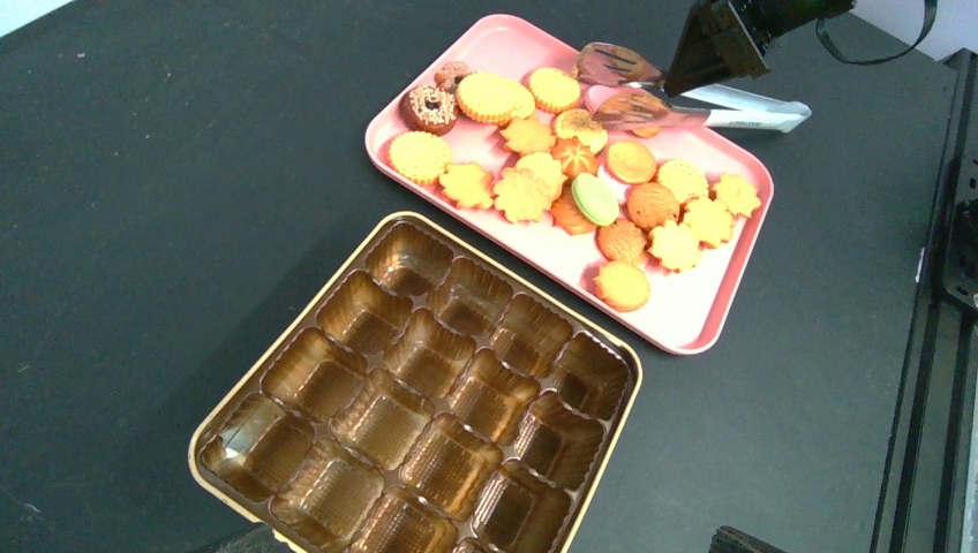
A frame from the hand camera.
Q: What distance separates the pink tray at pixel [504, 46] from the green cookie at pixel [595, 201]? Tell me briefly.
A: About 7.5 inches.
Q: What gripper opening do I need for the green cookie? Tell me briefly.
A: I'd say 1.7 inches.
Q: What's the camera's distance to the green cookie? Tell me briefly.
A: Depth: 14.7 inches.
